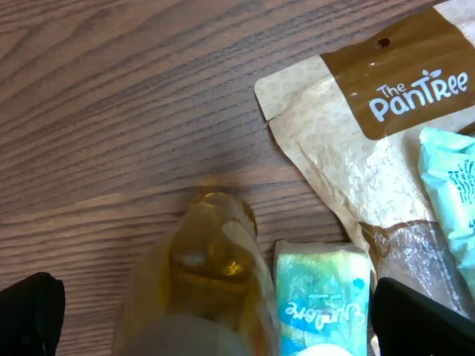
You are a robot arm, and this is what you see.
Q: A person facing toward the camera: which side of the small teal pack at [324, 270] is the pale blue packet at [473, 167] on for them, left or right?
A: Left.
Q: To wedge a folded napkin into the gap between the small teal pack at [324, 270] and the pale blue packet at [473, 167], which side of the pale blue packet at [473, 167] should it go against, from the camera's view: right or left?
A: Left.
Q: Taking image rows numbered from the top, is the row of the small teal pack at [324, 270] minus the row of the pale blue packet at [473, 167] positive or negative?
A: Positive.
